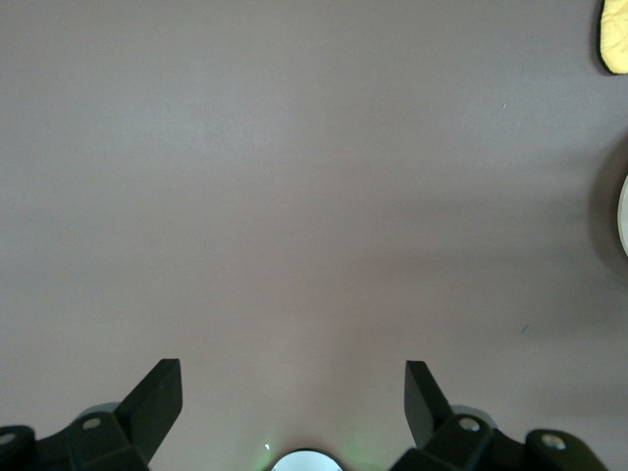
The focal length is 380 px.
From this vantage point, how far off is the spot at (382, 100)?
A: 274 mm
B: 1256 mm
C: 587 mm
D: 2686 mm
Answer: C
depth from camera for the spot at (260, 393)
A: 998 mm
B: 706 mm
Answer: B
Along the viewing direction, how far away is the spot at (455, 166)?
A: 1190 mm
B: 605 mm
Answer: B
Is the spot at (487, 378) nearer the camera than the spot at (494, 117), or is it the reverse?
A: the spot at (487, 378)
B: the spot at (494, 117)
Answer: B
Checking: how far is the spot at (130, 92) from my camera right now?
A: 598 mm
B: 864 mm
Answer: A
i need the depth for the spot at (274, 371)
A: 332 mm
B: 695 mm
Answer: B
